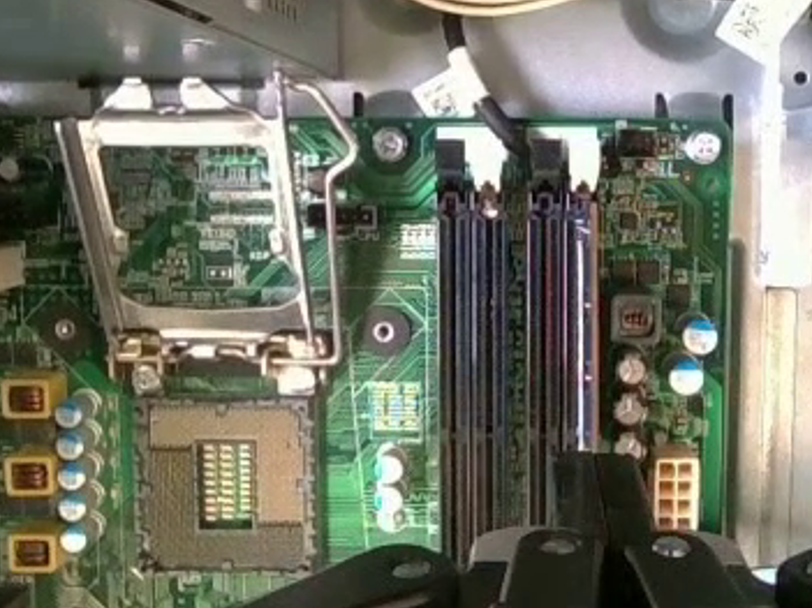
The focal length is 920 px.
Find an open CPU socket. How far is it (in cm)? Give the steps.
Location: (216, 475)
Edges: (142, 485), (311, 485)
Apparent size = 311 - 142 = 169 px
Physical size ≈ 4.0 cm
Distance = focal length * physical size / apparent size = 920 * 4.0 / 169 = 21.8 cm
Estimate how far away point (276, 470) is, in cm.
21.5
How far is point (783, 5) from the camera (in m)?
0.183
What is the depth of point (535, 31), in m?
0.219
